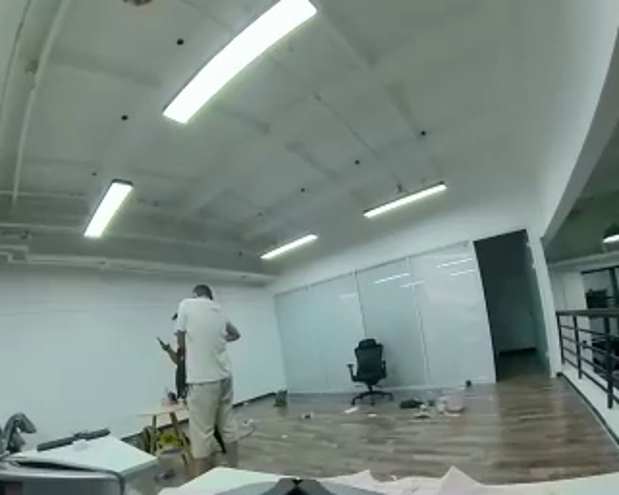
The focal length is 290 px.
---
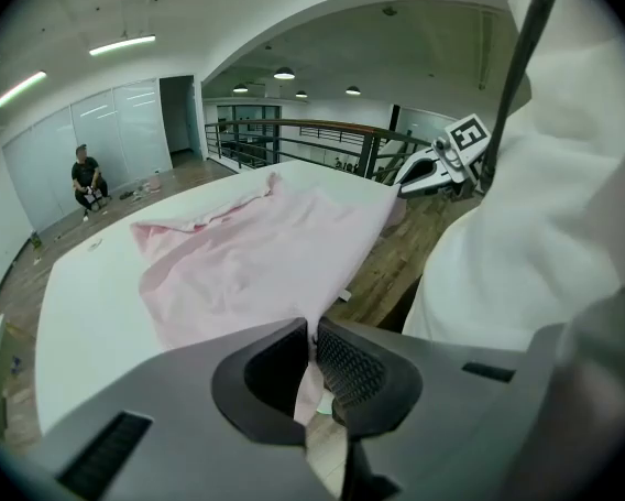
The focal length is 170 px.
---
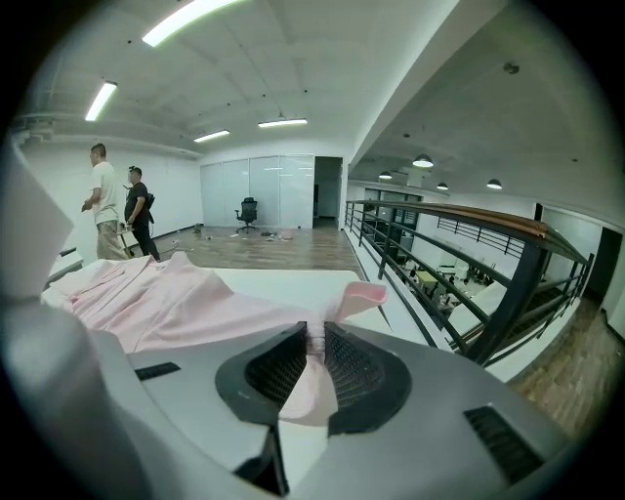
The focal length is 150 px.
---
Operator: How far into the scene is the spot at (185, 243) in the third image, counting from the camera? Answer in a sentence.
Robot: In camera coordinates, the spot at (185, 243) in the third image has a depth of 2.51 meters.
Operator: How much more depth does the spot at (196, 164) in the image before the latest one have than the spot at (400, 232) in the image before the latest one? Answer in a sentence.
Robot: From the viewpoint, the spot at (196, 164) in the image before the latest one is farther than the spot at (400, 232) in the image before the latest one by approximately 1.64 meters.
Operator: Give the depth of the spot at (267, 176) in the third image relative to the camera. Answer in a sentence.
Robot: The image puts the spot at (267, 176) in the third image at a depth of 4.42 meters.
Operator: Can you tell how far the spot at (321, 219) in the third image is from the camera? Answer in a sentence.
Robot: The spot at (321, 219) in the third image sits 5.07 meters from the camera.
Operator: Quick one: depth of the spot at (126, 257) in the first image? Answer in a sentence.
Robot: The depth of the spot at (126, 257) in the first image is 4.02 meters.
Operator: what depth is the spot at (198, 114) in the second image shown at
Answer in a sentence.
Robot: From the lens, the spot at (198, 114) in the second image shown is about 3.01 meters away.
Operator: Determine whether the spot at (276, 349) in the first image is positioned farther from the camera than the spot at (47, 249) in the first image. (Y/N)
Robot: Y.
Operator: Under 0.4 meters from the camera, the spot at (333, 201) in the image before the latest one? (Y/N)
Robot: N.
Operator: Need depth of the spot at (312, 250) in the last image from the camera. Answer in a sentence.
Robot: The spot at (312, 250) in the last image is at a depth of 3.19 meters.
